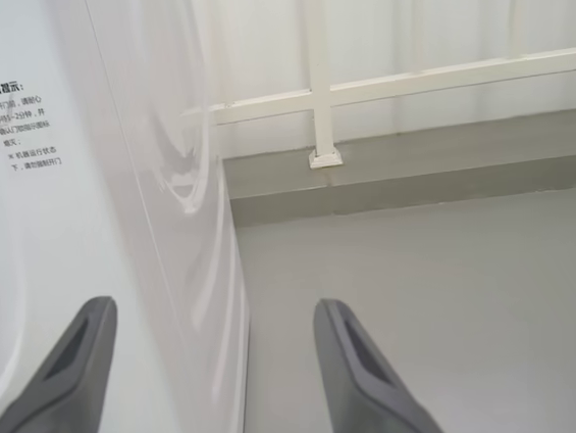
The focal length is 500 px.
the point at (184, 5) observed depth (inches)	21.8
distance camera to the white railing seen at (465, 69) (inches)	46.0
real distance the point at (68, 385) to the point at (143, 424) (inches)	12.2
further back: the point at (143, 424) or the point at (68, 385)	point at (143, 424)
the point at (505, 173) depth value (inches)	43.9
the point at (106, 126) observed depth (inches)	10.9
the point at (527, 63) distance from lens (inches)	45.9
